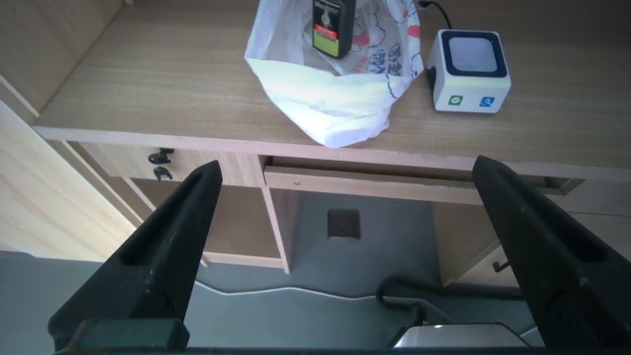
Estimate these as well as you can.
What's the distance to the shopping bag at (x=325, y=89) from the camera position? 16.2 inches
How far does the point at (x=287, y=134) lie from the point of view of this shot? 18.2 inches
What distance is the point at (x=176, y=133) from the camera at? 18.1 inches
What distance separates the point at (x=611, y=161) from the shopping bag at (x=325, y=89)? 16.2 inches
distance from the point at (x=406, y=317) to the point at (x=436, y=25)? 32.4 inches
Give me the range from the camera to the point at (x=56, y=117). 18.8 inches
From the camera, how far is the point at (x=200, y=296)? 41.0 inches
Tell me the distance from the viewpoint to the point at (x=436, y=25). 24.7 inches
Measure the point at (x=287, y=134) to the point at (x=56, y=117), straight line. 13.6 inches
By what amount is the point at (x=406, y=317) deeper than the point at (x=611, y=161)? 22.1 inches
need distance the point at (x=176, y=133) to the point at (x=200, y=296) 29.4 inches
